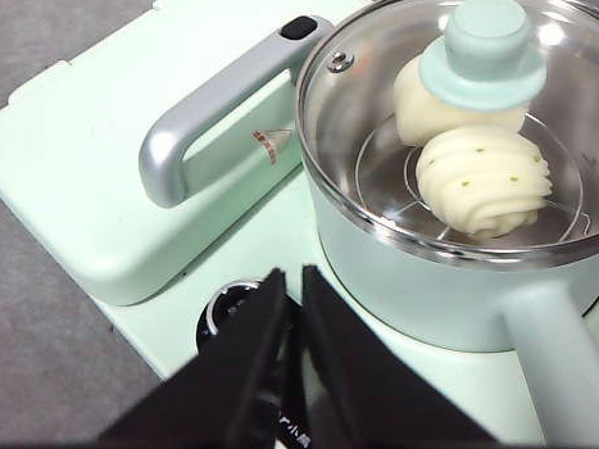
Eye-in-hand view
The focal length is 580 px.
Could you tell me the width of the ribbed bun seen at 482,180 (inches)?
2.2in.

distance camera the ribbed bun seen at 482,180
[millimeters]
248mm.

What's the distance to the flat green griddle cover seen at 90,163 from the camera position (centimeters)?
32.4cm.

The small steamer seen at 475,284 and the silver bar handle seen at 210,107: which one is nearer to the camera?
The small steamer.

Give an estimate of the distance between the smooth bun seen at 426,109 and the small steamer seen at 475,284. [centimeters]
9.8cm.

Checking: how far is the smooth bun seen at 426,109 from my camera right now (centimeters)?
28.4cm.

